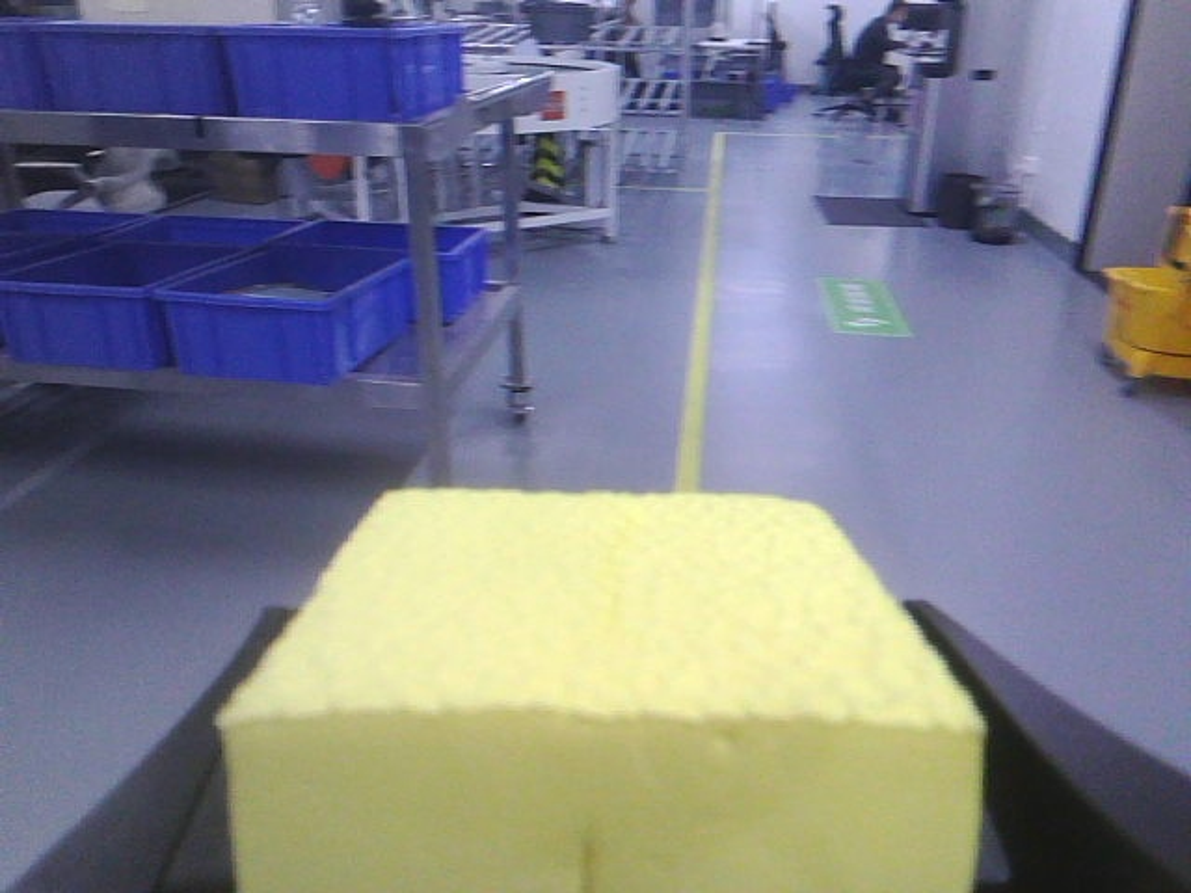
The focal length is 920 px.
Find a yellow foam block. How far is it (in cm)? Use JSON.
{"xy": [605, 672], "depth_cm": 7.4}
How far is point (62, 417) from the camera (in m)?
2.505
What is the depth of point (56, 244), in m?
2.138
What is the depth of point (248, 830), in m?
0.072
